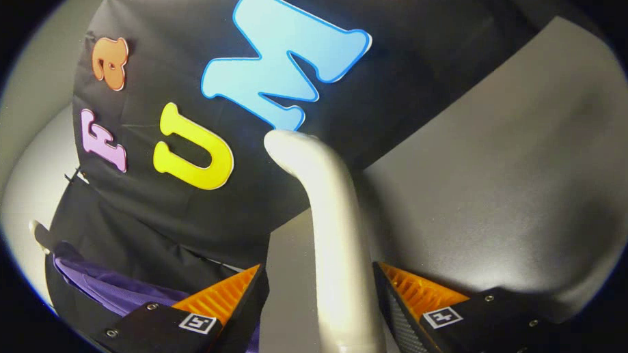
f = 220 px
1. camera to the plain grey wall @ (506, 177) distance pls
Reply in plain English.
0.116m.
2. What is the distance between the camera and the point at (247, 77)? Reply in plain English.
0.440m or so.
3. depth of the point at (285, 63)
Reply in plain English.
The camera is 0.412m from the point at (285, 63).
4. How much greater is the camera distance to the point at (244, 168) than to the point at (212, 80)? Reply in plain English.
0.193m.
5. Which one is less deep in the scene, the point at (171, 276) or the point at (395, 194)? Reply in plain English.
The point at (395, 194) is nearer.
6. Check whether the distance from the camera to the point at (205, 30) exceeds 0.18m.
yes
